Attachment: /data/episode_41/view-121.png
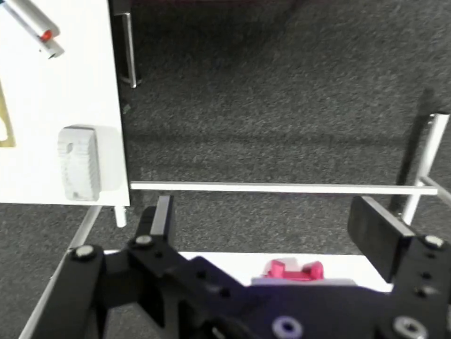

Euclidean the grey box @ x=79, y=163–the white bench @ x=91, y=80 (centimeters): 13.7
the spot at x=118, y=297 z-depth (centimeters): 10.7
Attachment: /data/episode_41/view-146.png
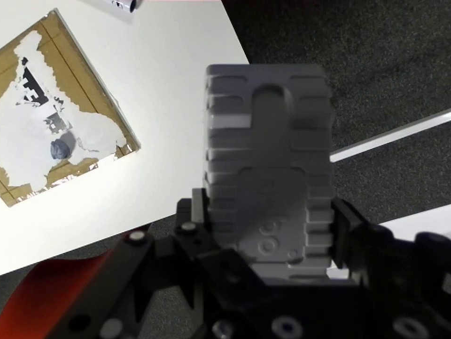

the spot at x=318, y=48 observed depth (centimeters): 106.9
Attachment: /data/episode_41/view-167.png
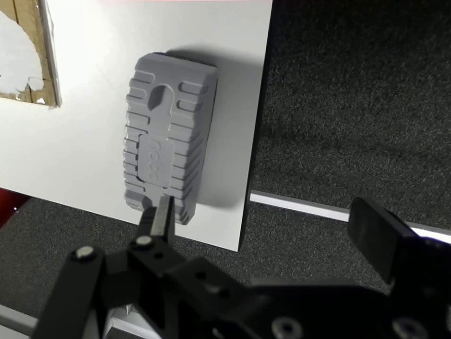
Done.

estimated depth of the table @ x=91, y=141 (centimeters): 31.4
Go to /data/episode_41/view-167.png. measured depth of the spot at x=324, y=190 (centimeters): 108.6
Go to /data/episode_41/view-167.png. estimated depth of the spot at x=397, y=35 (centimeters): 84.7
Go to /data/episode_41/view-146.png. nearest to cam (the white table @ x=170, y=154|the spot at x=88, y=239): white table @ x=170, y=154
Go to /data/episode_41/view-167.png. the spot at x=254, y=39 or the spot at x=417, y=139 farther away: spot at x=417, y=139
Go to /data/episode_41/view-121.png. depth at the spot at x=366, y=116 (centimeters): 136.9
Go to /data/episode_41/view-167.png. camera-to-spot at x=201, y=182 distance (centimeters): 30.1
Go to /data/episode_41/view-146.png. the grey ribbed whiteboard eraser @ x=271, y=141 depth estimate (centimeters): 14.1
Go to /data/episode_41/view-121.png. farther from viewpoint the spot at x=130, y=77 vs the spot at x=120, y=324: spot at x=120, y=324
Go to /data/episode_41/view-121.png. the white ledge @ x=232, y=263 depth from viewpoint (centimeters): 79.7
